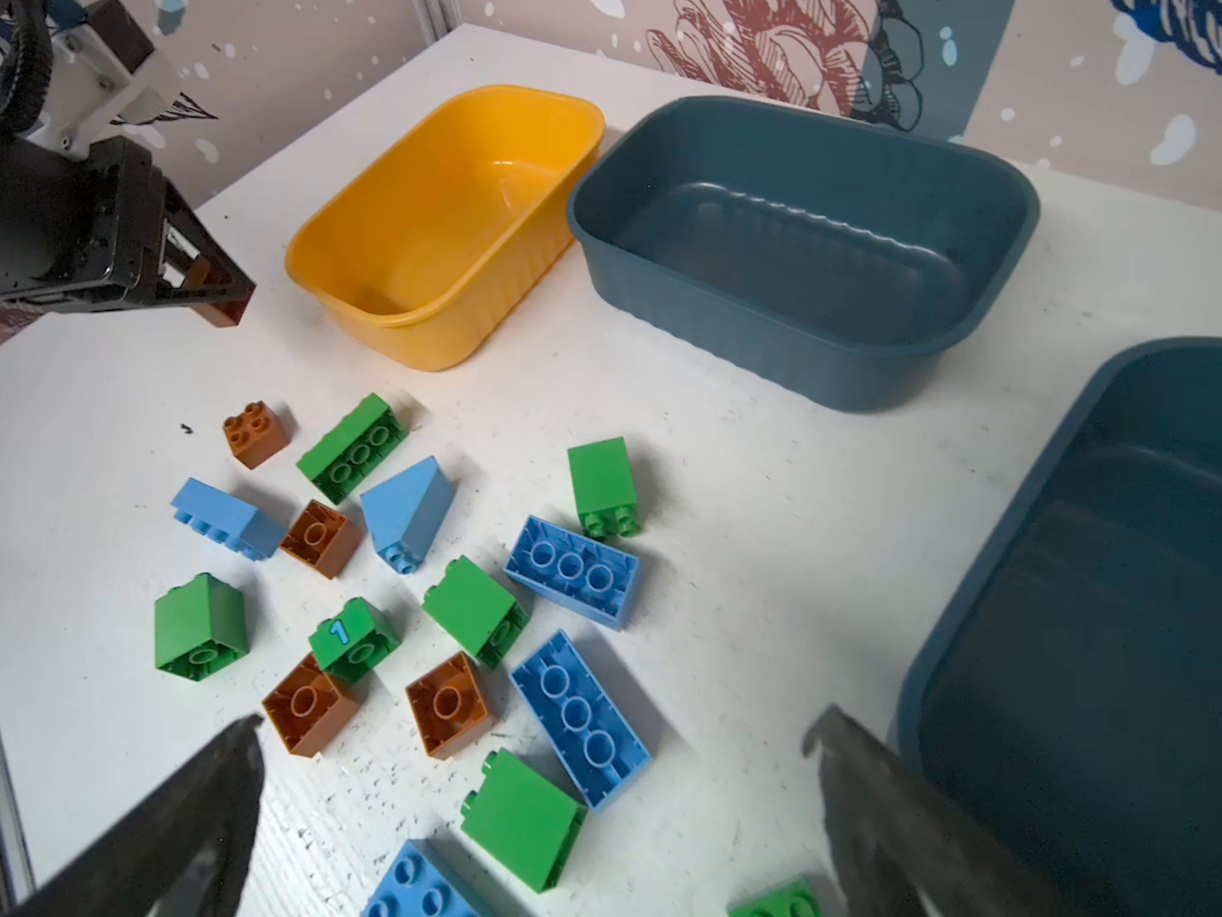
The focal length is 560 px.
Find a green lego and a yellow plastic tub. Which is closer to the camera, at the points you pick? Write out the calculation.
Green lego: at (199, 615), depth ≈ 30.2 cm
Yellow plastic tub: at (421, 256), depth ≈ 47.4 cm
Comparison: 30.2 < 47.4
Closer: green lego
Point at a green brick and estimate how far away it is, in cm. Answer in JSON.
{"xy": [470, 605], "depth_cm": 27.3}
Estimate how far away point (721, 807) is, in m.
0.24
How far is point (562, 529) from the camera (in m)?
0.29
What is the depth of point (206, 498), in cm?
34.6
